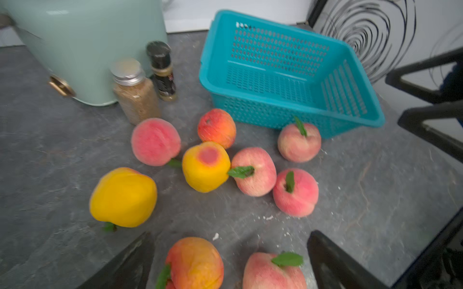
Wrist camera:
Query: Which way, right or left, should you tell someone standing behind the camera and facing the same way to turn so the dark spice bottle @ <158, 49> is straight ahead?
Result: left
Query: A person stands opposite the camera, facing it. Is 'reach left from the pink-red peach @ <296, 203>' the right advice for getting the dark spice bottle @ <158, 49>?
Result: no
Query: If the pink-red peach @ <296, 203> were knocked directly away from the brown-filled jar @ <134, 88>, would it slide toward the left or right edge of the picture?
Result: right
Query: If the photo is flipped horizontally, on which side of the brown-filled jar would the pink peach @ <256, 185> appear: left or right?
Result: left
